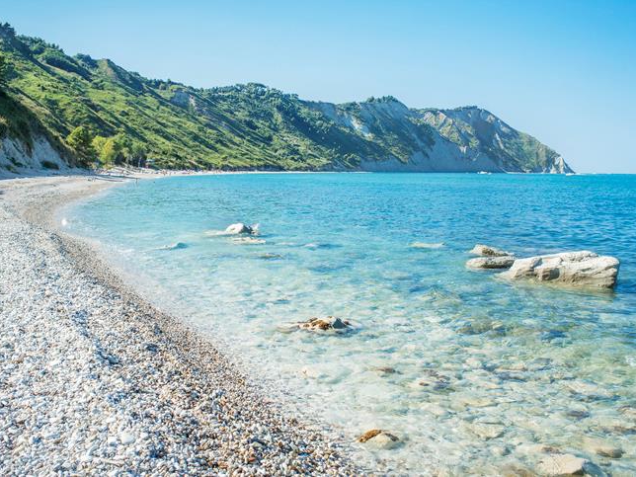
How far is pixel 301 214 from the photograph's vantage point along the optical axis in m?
53.0

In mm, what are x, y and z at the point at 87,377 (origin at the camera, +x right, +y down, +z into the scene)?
(-4896, 2959, 9859)

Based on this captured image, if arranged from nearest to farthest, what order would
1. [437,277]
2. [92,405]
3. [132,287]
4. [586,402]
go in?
[92,405] → [586,402] → [132,287] → [437,277]

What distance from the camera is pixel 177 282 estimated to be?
21.3 metres

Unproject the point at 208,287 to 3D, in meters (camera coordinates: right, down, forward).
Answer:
(-4.87, 2.21, 20.66)

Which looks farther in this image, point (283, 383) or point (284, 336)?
point (284, 336)

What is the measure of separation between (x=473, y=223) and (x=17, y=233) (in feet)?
128

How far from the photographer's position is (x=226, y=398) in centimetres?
1005

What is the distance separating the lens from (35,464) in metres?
6.80

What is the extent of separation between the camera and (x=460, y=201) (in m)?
76.9

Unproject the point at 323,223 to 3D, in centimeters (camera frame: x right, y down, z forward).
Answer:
(54, -145, 4518)

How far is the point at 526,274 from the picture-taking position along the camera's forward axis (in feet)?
75.8

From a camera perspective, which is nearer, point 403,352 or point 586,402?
point 586,402

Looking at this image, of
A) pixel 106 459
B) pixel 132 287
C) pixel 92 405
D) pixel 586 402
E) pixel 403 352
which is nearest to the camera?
pixel 106 459

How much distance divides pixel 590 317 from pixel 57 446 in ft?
57.4

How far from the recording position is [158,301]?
59.7 feet

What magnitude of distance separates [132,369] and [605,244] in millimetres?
36896

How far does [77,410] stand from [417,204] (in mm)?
63770

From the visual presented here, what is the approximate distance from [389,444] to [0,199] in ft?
154

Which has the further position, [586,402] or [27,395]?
[586,402]

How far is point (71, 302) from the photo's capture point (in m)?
15.5

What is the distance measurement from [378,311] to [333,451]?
31.3 ft

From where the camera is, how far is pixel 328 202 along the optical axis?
70612mm
